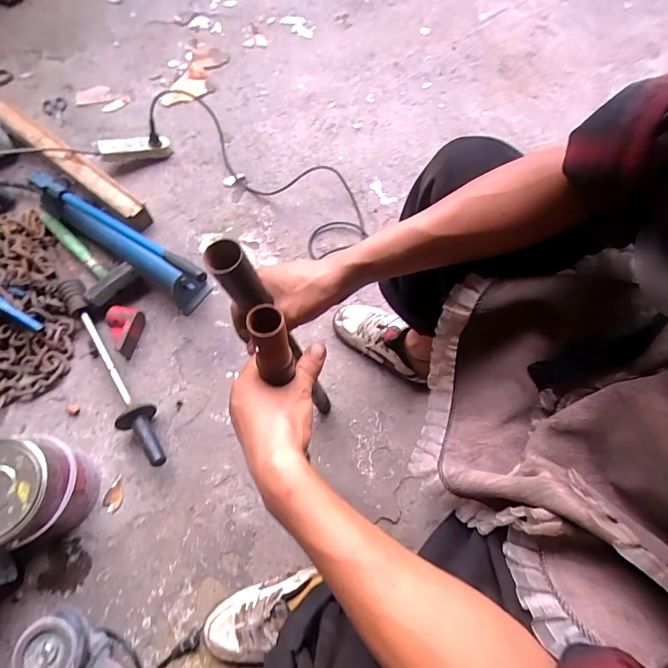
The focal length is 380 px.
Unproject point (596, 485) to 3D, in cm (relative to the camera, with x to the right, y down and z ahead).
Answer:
(25.7, 14.8, 37.2)

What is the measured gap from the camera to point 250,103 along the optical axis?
3.622ft

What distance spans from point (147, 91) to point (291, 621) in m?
1.370

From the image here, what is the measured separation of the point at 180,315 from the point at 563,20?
1405 mm

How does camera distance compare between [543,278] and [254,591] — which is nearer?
[543,278]

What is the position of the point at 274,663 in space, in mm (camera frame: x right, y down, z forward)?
(-59, 327, 376)

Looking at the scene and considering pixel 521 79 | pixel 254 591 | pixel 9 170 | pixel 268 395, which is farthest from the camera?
pixel 521 79

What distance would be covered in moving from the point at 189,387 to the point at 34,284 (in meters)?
0.415

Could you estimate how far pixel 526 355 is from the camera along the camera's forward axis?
40.0cm

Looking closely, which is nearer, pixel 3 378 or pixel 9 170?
pixel 3 378

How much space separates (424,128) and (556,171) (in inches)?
33.80

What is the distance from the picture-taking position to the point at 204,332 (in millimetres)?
857

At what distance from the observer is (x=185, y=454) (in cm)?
75.4

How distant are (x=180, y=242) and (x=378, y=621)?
92.2cm

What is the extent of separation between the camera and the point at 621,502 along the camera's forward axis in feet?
1.169

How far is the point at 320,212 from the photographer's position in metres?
0.959

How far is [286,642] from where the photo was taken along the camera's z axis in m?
0.384

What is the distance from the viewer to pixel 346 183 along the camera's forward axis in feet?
3.283

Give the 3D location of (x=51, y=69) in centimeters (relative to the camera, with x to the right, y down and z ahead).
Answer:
(-87.3, -81.7, 117.2)

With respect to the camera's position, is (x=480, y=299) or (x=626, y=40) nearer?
(x=480, y=299)

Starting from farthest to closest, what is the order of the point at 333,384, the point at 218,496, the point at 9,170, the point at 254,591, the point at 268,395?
the point at 9,170
the point at 333,384
the point at 218,496
the point at 254,591
the point at 268,395

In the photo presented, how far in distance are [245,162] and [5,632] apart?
108.1 centimetres

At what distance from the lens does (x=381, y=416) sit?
789 millimetres
